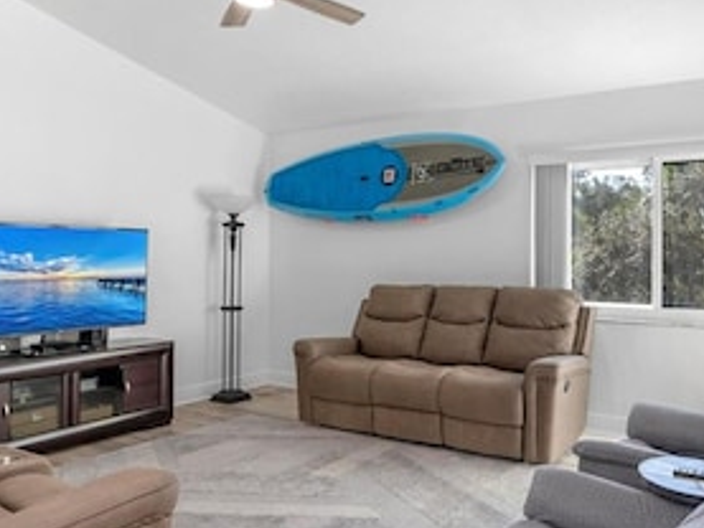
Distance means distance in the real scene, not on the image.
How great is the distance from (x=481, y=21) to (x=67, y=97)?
2830 mm

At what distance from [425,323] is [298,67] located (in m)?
2.02

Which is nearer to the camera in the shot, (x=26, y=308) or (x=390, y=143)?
(x=26, y=308)

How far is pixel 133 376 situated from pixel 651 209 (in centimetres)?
358

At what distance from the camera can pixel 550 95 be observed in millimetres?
4701

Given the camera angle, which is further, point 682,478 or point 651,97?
point 651,97

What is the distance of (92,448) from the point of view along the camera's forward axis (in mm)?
4520

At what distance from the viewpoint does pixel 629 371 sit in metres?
4.35

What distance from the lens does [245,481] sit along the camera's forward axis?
3.76 m

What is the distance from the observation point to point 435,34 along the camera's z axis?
163 inches

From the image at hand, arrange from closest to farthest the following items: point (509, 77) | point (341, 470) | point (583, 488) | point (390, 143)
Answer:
point (583, 488) < point (341, 470) < point (509, 77) < point (390, 143)

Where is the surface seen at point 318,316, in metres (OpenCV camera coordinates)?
(-0.24, 0.44, 6.06)

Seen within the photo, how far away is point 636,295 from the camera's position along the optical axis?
449 cm

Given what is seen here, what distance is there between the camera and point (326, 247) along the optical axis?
5.99 m

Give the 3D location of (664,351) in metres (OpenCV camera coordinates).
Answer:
(2.00, 0.56, 4.19)

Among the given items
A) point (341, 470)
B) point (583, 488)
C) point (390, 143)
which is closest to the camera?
point (583, 488)

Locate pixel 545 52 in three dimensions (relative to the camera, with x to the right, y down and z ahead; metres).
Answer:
(1.21, -1.31, 4.13)

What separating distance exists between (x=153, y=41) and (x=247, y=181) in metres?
1.57

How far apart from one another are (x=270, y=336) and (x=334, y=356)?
64.9 inches

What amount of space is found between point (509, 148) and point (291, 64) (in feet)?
5.45

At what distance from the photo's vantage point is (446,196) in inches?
200

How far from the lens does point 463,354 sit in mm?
4604

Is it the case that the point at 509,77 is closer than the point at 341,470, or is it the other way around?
the point at 341,470
